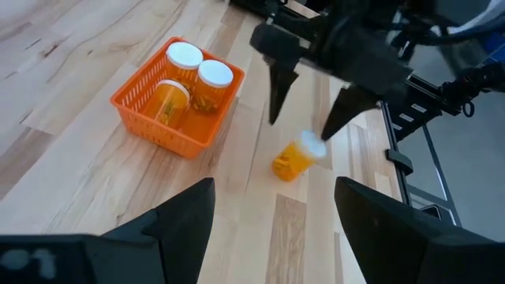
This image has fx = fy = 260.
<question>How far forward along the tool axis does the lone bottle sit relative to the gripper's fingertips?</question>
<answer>Roughly 0.201m.</answer>
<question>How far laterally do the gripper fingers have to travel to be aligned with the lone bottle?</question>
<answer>Right by 0.044m.</answer>
